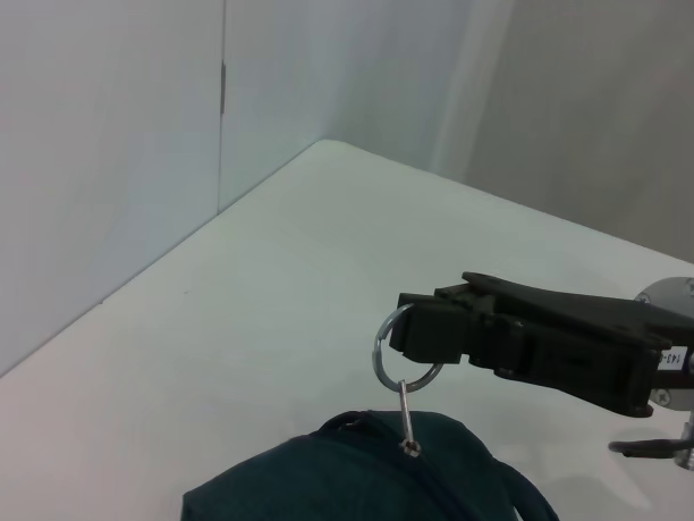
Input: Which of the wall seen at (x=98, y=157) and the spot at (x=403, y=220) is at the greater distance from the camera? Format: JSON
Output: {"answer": "spot at (x=403, y=220)"}
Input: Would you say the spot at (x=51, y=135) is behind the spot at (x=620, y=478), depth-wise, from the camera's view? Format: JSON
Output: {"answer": false}
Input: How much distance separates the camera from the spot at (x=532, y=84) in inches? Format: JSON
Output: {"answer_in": 53.3}
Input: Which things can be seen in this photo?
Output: A black gripper, a metal ring with a small pull, a dark teal fabric item, a white tabletop and pale walls or panels are in view.
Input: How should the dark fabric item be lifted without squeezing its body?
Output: Keep a firm hold on the metal ring attached to its zipper and raise it slowly.
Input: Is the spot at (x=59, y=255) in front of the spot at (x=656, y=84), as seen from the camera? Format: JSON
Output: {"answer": true}
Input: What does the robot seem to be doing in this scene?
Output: It seems to be pulling on a metal ring attached to a dark fabric item, perhaps to work its zipper or lift it.
